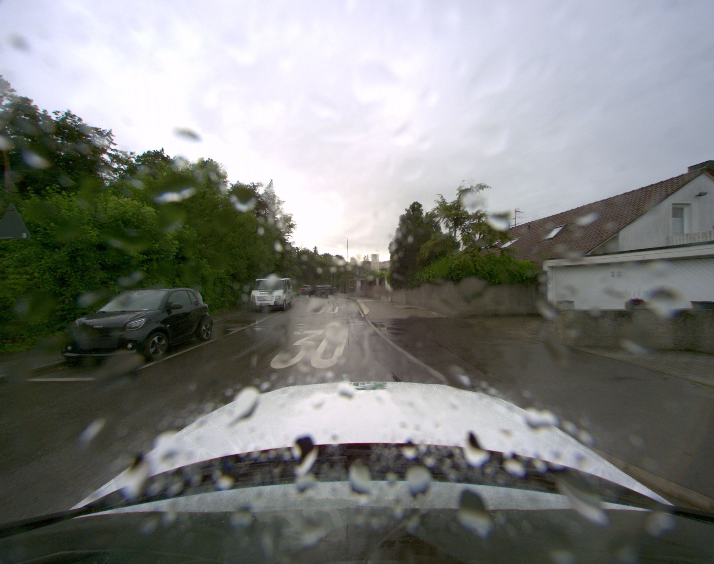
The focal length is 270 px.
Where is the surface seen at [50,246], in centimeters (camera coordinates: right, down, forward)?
(-968, -106, 830)

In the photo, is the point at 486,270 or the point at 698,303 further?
the point at 486,270

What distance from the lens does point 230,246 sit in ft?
60.7

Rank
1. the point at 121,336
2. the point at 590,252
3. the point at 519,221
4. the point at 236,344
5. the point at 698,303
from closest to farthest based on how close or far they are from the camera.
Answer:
1. the point at 121,336
2. the point at 698,303
3. the point at 590,252
4. the point at 236,344
5. the point at 519,221

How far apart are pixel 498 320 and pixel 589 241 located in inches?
263

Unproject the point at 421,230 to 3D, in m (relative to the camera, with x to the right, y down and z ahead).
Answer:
(3.09, -2.57, 13.96)

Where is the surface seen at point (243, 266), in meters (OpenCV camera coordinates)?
(-7.64, -0.86, 17.25)

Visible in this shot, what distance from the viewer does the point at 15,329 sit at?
6.30 meters

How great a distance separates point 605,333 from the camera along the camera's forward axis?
6.16m

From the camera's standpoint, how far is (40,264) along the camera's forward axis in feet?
24.1

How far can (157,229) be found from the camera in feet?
35.0

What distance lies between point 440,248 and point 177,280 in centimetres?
1193

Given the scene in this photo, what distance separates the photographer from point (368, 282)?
79.0 ft

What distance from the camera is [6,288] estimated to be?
20.3ft

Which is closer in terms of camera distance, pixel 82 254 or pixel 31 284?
pixel 31 284

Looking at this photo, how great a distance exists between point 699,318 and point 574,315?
280cm

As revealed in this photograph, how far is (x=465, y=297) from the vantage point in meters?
11.3

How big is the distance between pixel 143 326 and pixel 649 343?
439 inches

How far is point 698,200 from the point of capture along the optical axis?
1199cm

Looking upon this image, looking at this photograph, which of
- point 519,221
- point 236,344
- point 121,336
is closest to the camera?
point 121,336

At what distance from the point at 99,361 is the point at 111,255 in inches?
197

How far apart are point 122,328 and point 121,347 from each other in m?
0.38
